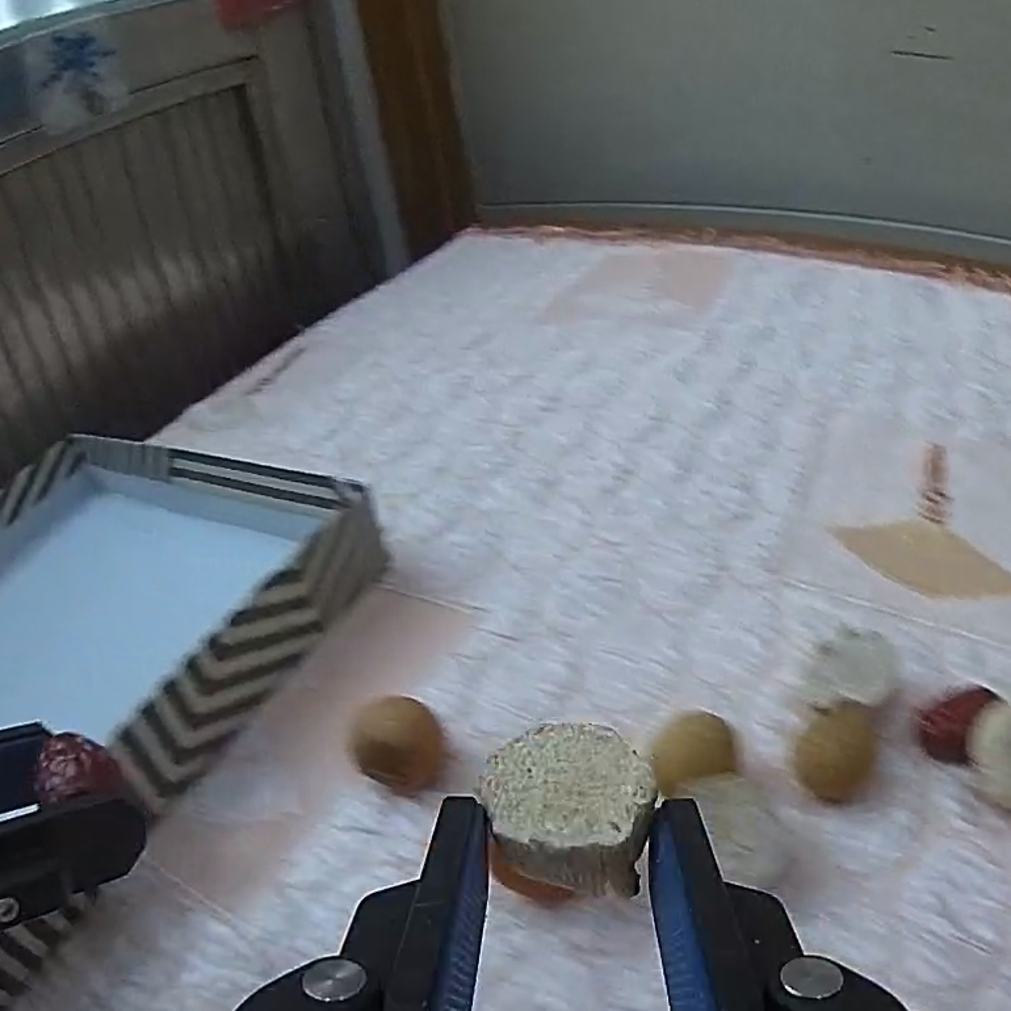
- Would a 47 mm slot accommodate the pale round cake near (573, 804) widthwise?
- yep
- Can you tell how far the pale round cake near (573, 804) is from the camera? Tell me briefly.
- Around 115 mm.
